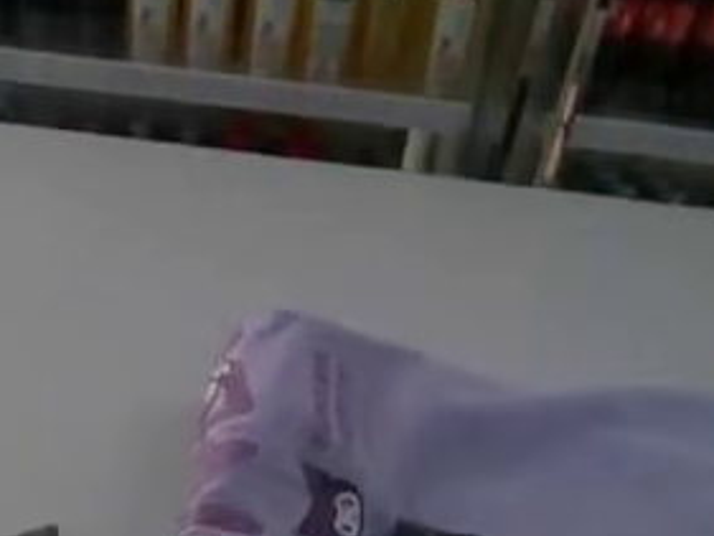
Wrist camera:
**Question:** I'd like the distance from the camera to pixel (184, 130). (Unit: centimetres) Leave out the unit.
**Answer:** 125.2

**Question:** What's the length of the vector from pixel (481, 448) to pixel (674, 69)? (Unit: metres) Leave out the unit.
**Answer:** 0.962

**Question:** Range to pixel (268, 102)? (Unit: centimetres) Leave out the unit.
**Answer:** 103.5

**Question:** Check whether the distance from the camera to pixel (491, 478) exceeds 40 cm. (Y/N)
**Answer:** N

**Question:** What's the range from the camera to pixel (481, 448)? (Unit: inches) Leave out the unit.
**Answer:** 11.8

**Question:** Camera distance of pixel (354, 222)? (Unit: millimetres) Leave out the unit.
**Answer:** 476

